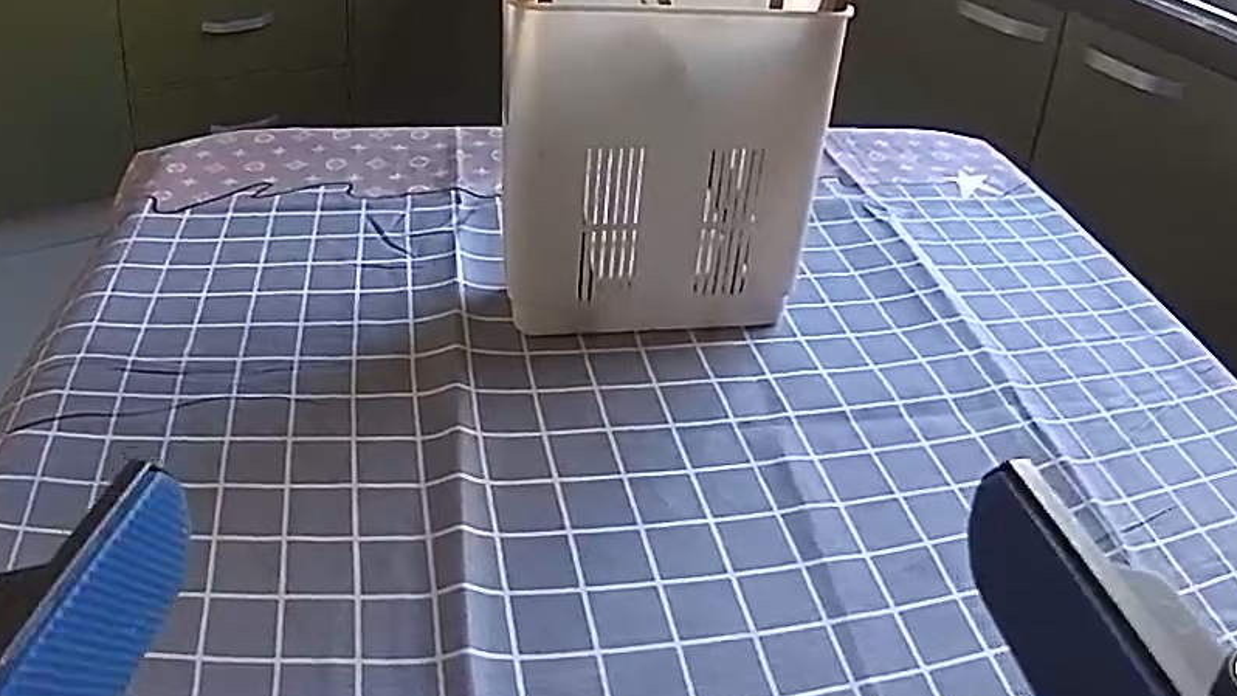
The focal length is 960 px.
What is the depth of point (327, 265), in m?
0.48
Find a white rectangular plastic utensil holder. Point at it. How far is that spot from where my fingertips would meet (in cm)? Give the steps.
Where the fingertips would meet: pixel (574, 458), depth ≈ 13.1 cm
White rectangular plastic utensil holder: pixel (665, 135), depth ≈ 39.7 cm
Forward = object depth − fingertip depth = 39.7 − 13.1 = 26.6 cm
Right of the fingertips ≈ 3.8 cm
Down from the fingertips ≈ -6.6 cm
Distance = √(forward² + right² + down²) = √(26.6² + 3.8² + (-6.6)²) = 27.7 cm
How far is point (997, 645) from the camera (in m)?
0.29
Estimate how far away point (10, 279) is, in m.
1.68
